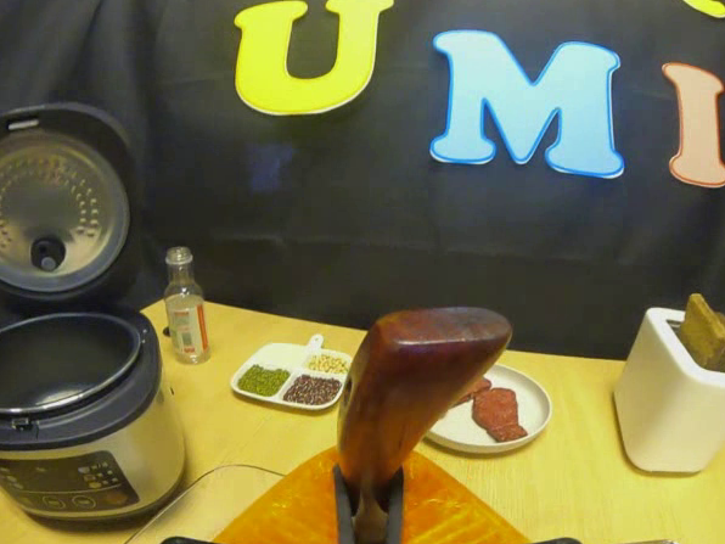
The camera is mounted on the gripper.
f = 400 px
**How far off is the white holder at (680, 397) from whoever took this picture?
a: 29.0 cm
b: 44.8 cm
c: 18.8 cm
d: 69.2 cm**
a: 29.0 cm

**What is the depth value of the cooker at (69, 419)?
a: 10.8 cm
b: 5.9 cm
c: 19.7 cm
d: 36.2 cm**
c: 19.7 cm

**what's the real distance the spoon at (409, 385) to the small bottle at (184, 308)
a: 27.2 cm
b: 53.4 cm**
b: 53.4 cm

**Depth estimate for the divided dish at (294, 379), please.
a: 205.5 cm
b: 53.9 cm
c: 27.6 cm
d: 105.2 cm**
b: 53.9 cm

